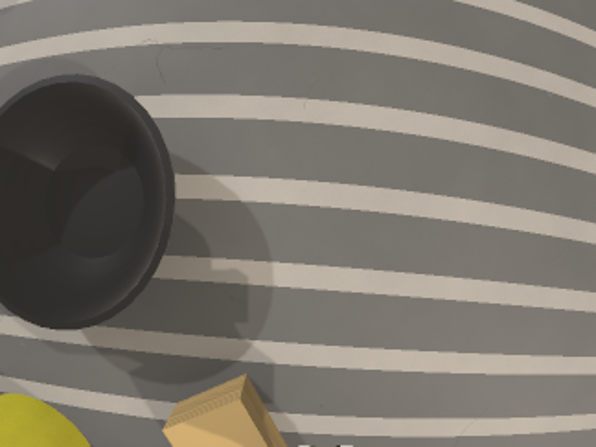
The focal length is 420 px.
The block located at x=229, y=442 lies at a distance from the bowl located at x=68, y=201 of about 123 mm.
Depth-wise, of the block located at x=229, y=442 and point x=96, y=436, the nearer is the block located at x=229, y=442.
Seen from the camera, point x=190, y=92 lies at a depth of 168 mm.
